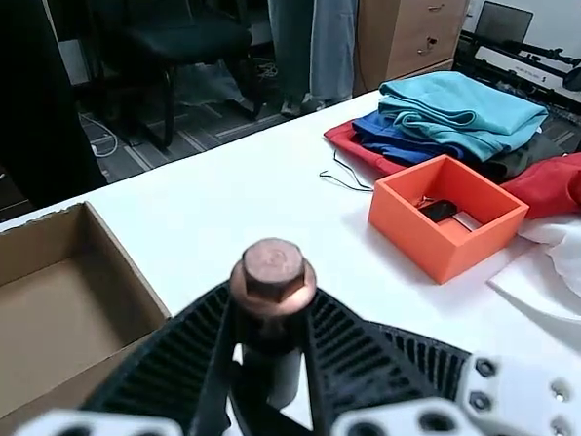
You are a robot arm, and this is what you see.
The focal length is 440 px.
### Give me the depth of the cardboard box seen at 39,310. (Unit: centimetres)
About 35.8 cm

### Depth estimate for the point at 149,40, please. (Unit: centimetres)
About 168.6 cm

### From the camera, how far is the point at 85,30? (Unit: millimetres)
About 1841 mm

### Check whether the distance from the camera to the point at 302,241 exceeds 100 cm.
No

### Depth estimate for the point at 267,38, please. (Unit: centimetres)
About 263.4 cm

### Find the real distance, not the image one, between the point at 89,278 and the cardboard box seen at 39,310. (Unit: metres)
About 0.044 m

